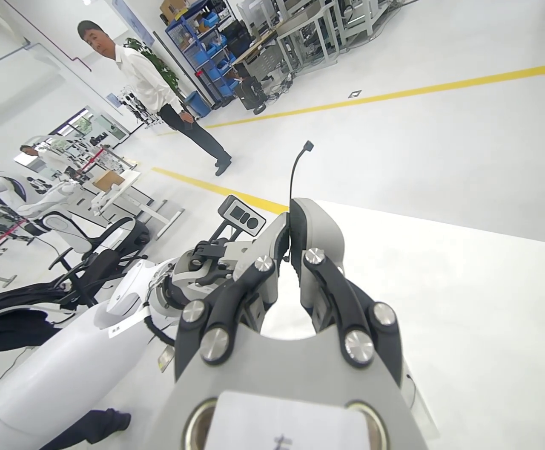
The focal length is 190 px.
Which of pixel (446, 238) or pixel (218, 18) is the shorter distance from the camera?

pixel (446, 238)

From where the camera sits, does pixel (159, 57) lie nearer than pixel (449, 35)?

Nope.

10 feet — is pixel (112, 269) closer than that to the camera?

Yep.

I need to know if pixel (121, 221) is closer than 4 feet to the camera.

Nope.

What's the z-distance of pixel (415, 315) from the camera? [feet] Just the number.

1.1

